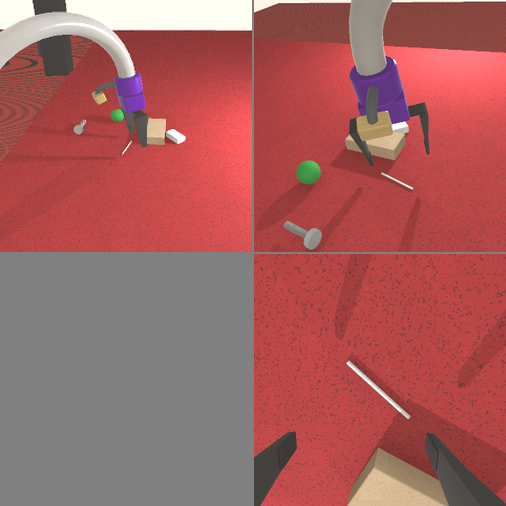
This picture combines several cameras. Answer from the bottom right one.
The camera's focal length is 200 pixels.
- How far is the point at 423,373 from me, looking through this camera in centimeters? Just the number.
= 15.5
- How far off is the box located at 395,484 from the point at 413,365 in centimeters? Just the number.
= 9.8
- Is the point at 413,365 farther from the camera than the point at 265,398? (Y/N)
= N.
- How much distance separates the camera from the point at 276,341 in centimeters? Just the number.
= 16.2
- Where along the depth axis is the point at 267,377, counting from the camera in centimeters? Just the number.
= 17.4
